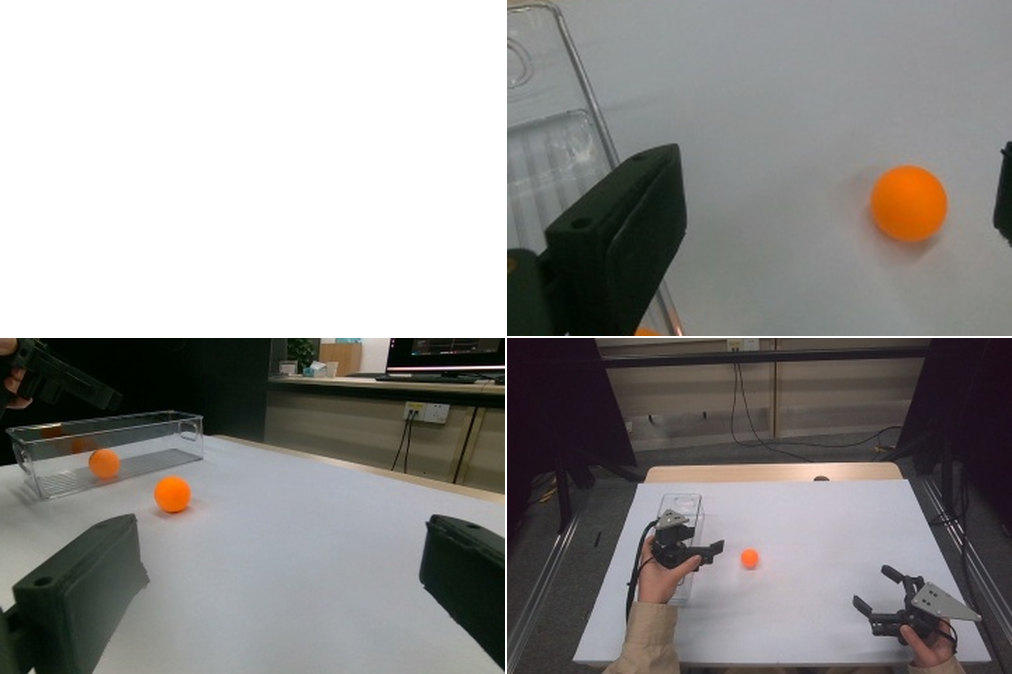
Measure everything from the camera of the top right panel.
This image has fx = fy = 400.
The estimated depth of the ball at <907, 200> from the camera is 7.7 inches.
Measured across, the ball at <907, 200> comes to 1.5 inches.
